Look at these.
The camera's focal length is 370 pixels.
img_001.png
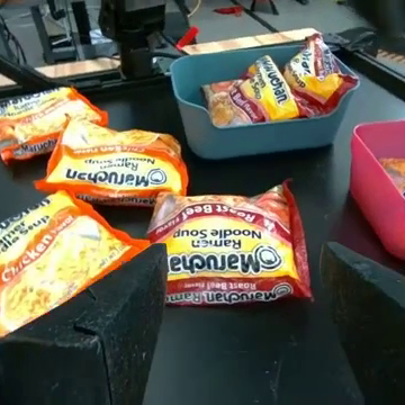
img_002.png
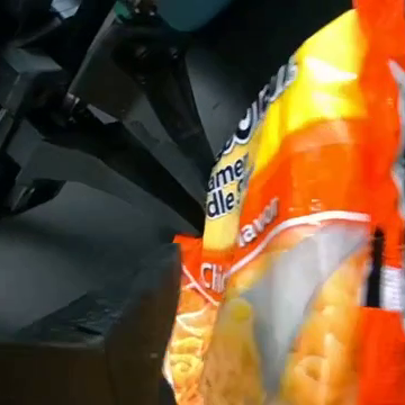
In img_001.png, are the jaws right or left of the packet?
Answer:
Right
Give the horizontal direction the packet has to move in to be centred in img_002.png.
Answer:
Left
